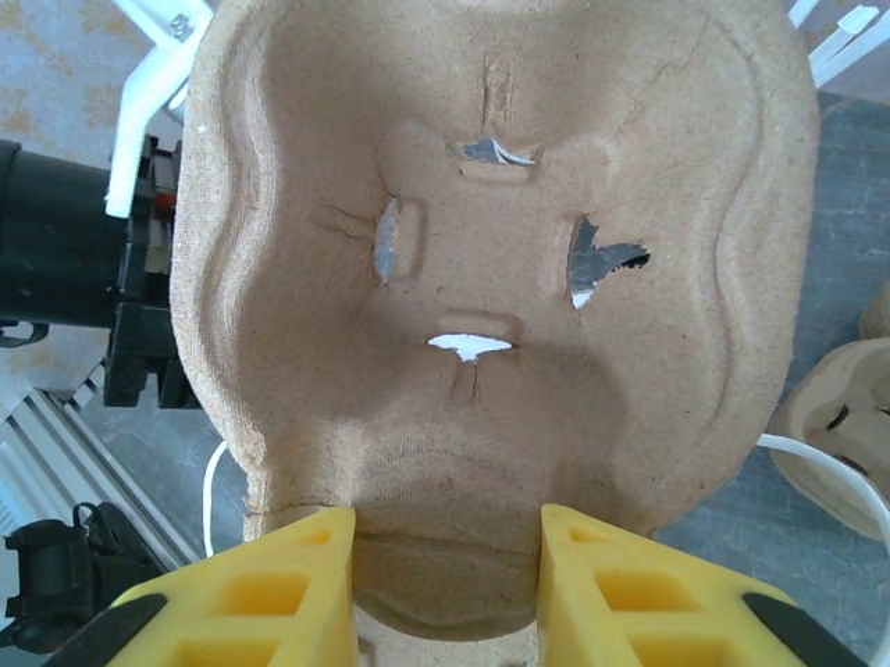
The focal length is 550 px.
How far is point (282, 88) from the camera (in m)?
0.096
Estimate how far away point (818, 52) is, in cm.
35.2
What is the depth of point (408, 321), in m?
0.130
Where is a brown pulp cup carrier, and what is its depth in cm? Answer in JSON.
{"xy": [501, 278], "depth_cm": 13.0}
